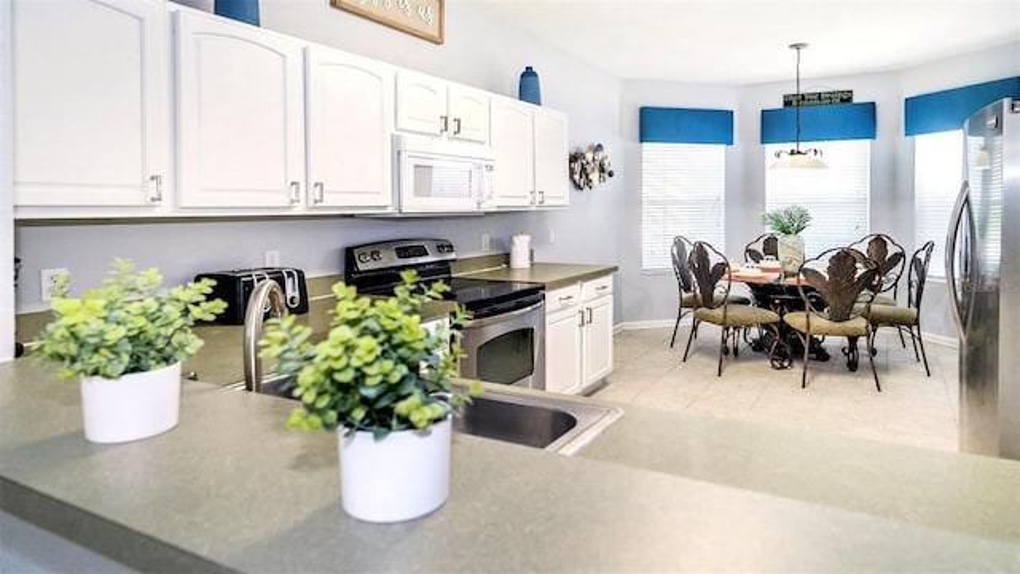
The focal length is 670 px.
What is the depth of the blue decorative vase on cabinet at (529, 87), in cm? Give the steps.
Opposite edges: (530, 65), (530, 103)
Actual size ≈ 24.2 cm
Size in the image = 103 - 65 = 38 px
Depth = focal length * actual size / size in the image = 670 * 24.2 / 38 = 426.7 cm
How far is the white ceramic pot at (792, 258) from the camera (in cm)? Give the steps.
Opposite edges: (791, 234), (791, 276)
Actual size ≈ 33.7 cm
Size in the image = 276 - 234 = 42 px
Depth = focal length * actual size / size in the image = 670 * 33.7 / 42 = 537.6 cm
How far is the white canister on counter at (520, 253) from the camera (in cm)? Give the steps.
Opposite edges: (520, 233), (520, 269)
Actual size ≈ 24.1 cm
Size in the image = 269 - 233 = 36 px
Depth = focal length * actual size / size in the image = 670 * 24.1 / 36 = 448.5 cm
